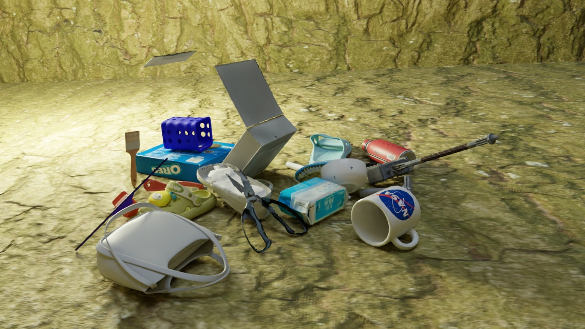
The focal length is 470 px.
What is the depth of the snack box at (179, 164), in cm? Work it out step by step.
Edge pixels: (136, 154), (230, 151)
Real size across the view ≈ 26.4 cm
Size in pixels = √((230 - 136)² + (154 - 151)²) = 94 px
Distance from the camera = focal length · real size / size in pixels = 470 · 26.4 / 94 = 132.0 cm
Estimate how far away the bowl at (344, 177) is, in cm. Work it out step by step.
Edge pixels: (320, 175), (367, 175)
Real size across the view ≈ 10.7 cm
Size in pixels = 367 - 320 = 47 px
Distance from the camera = focal length · real size / size in pixels = 470 · 10.7 / 47 = 107.0 cm
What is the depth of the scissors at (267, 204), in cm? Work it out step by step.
Edge pixels: (226, 173), (261, 253)
Real size across the view ≈ 17.2 cm
Size in pixels = √((261 - 226)² + (253 - 173)²) = 87 px
Distance from the camera = focal length · real size / size in pixels = 470 · 17.2 / 87 = 92.9 cm
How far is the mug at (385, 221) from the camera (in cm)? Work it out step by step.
Edge pixels: (351, 217), (420, 217)
Real size across the view ≈ 12.8 cm
Size in pixels = 420 - 351 = 69 px
Distance from the camera = focal length · real size / size in pixels = 470 · 12.8 / 69 = 87.2 cm
